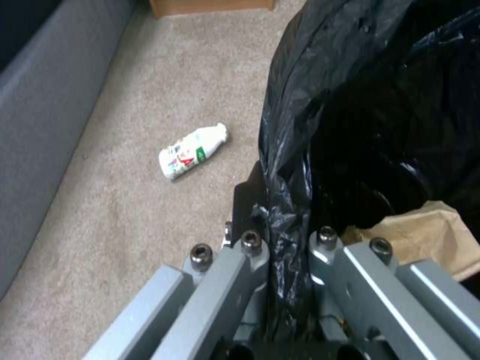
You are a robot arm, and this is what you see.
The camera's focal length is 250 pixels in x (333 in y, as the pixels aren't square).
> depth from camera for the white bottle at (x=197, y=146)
Estimated at 49.6 cm.
